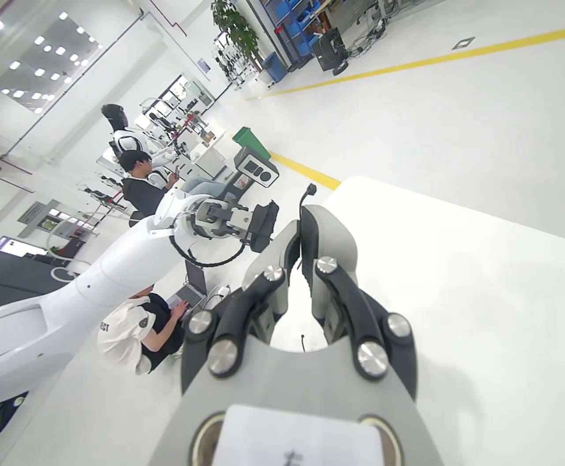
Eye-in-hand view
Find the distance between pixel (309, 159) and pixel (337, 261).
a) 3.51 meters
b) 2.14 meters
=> b
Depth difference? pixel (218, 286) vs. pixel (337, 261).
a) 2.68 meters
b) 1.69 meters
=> b
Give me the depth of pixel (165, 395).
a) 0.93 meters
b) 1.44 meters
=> b
